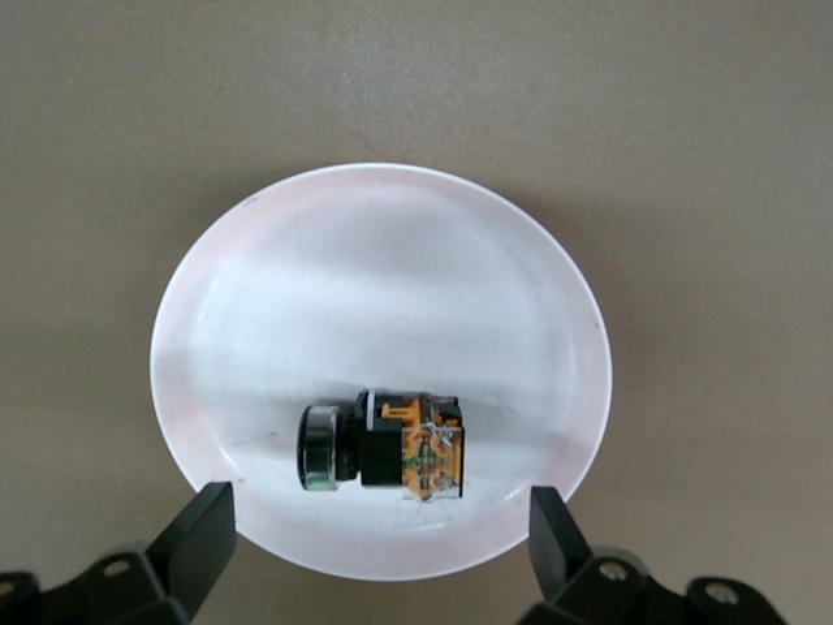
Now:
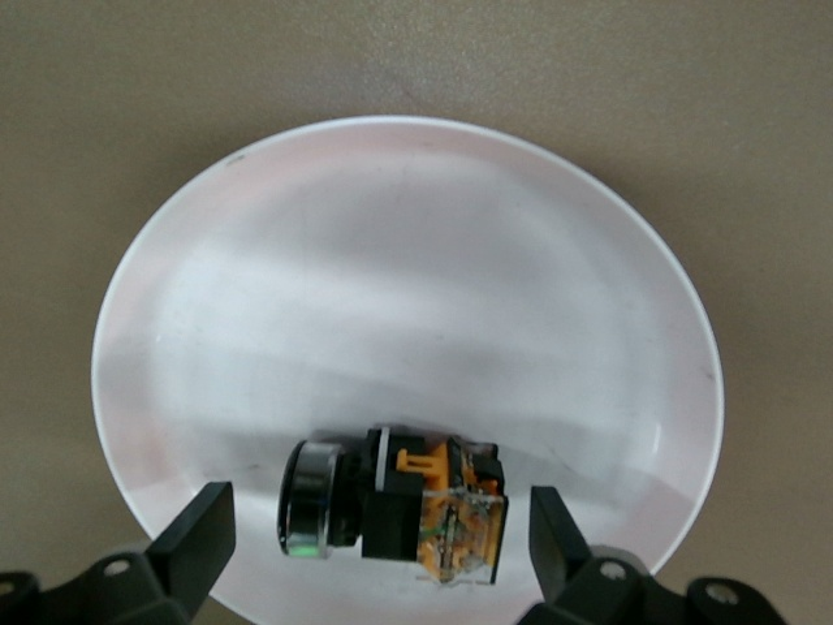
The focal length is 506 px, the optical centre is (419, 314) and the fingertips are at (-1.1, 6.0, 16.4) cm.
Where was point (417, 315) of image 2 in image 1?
[388, 303]
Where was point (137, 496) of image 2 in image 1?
[186, 460]
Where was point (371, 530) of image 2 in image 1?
[366, 463]
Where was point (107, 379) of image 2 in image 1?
[161, 371]
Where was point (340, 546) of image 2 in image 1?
[345, 480]
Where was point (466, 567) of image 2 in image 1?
[440, 486]
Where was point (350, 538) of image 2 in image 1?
[352, 471]
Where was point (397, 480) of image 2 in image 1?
[383, 424]
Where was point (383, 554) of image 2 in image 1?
[377, 482]
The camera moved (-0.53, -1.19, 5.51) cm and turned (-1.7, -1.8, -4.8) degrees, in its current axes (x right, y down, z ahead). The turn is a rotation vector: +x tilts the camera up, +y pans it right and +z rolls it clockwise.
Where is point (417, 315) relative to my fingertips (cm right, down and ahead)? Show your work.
Match in image 1: (388, 303)
Lens distortion: small
Corrected for the turn = (388, 303) rotated by (1.7, 1.8, 4.8) degrees = (406, 286)
Disparity in y = 286 - 315 = -29 px
Pixels from centre = 286 - 314 = -28 px
Depth = (focal length · move down - pixels from centre · move ahead) / disparity = (506 · (-1.19) - (-28) · 5.51) / (-29) = (-602.14 - (-154.28)) / (-29) = -447.86 / (-29) = 15.4 cm
Right of the camera = (x - centre x) · depth / focal length = (417 - 419) · 15.4 / 506 = -0.1 cm
Down from the camera = (y - centre y) · depth / focal length = (315 - 314) · 15.4 / 506 = 0.0 cm
Offset = (right, down, depth) - fingertips = (-0.1, 0.0, 15.4) - (-1.1, 6.0, 16.4) = (1.0, -6.0, -1.0) cm
Between the fingers? no
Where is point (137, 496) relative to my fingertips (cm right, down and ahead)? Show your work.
Match in image 1: (186, 460)
Lens distortion: small
Corrected for the turn = (186, 460) rotated by (1.7, 1.8, 4.8) degrees = (196, 423)
Disparity in y = 423 - 496 = -73 px
Pixels from centre = 423 - 314 = 109 px
Depth = (focal length · move down - pixels from centre · move ahead) / disparity = (506 · (-1.19) - 109 · 5.51) / (-73) = (-602.14 - 600.59) / (-73) = -1202.73 / (-73) = 16.5 cm
Right of the camera ≈ -9.4 cm
Down from the camera ≈ 6.0 cm
Offset = (right, down, depth) - fingertips = (-9.4, 6.0, 16.5) - (-1.1, 6.0, 16.4) = (-8.3, 0.0, 0.1) cm
Between the fingers? no
